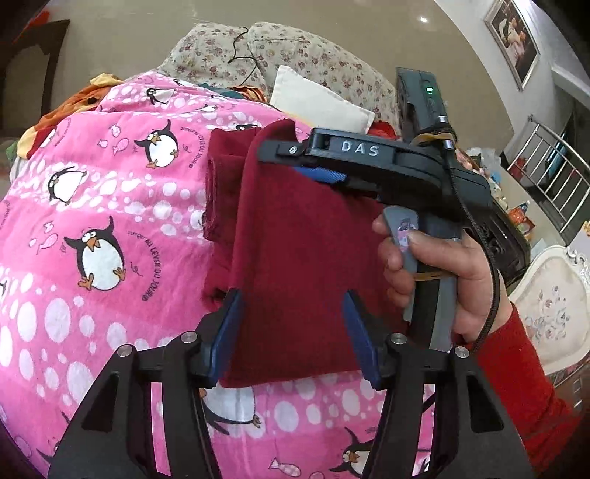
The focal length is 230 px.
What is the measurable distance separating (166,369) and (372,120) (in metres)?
0.97

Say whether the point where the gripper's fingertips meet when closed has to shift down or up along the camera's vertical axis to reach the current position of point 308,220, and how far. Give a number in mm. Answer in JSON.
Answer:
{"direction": "up", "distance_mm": 52}

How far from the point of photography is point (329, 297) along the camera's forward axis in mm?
170

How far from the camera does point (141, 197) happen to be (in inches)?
6.21

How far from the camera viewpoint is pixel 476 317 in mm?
118

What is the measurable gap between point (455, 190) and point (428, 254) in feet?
0.15

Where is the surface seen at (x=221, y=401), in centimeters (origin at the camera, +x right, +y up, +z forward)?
(-4.3, -9.7, 10.8)

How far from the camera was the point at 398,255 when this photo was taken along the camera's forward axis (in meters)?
0.15

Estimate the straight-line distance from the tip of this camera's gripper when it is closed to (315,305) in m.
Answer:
0.04

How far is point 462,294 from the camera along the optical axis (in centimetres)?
12.5

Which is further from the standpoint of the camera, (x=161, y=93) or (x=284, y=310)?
(x=161, y=93)

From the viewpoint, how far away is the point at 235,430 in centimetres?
10.0

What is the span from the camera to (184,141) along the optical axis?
0.18 meters

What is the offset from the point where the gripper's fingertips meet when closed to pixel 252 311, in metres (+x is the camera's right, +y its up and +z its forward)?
(-0.024, -0.007, 0.001)

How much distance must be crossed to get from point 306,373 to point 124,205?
18.8cm

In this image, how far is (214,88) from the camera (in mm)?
485

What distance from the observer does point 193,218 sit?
178 mm

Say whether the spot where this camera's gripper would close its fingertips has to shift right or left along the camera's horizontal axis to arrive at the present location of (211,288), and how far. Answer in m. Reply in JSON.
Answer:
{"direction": "left", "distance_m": 0.054}

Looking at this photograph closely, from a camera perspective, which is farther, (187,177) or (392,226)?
(187,177)

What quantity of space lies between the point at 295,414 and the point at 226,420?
5.1 cm

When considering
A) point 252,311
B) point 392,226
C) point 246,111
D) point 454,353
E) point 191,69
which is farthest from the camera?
point 191,69

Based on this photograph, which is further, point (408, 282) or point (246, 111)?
point (246, 111)

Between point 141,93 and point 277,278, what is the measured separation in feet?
1.20

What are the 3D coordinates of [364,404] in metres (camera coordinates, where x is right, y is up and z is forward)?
(0.063, -0.142, 0.154)

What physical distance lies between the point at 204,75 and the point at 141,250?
75.2 cm

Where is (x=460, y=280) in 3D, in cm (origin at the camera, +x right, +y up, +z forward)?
(11.7, -2.8, 12.6)

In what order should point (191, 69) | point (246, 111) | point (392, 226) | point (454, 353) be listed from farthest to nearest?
point (191, 69)
point (246, 111)
point (392, 226)
point (454, 353)
